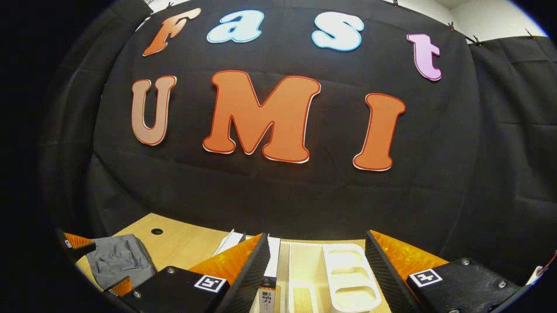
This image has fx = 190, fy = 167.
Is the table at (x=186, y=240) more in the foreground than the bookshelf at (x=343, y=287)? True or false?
false
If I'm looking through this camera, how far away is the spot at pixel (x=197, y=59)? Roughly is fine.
0.57 m
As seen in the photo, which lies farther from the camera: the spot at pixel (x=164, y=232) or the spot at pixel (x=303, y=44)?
the spot at pixel (x=164, y=232)
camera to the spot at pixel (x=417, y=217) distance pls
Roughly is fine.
0.63 m
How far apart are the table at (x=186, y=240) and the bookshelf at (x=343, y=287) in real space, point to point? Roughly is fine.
0.61 m
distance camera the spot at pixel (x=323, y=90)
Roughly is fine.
0.56 m
